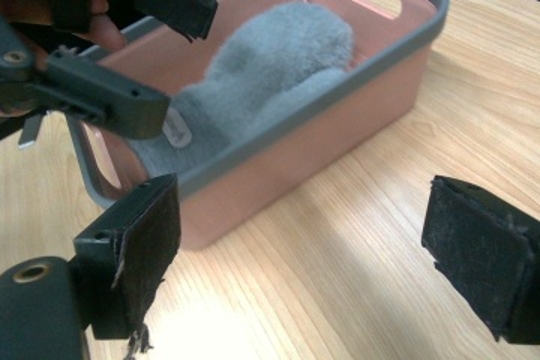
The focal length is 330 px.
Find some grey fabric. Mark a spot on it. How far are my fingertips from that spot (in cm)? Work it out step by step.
Where the fingertips would meet: at (294, 204), depth ≈ 11.2 cm
Grey fabric: at (279, 63), depth ≈ 25.7 cm
Ahead = object depth - fingertip depth = 25.7 - 11.2 = 14.5 cm
Right of the fingertips ≈ 0.0 cm
Down from the fingertips ≈ -10.1 cm
Total distance = sqrt(ahead^2 + right^2 + down^2) = sqrt(14.5^2 + 0.0^2 + (-10.1)^2) = 17.7 cm
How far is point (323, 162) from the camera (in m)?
0.258
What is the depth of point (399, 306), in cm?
20.2
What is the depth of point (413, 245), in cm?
22.0
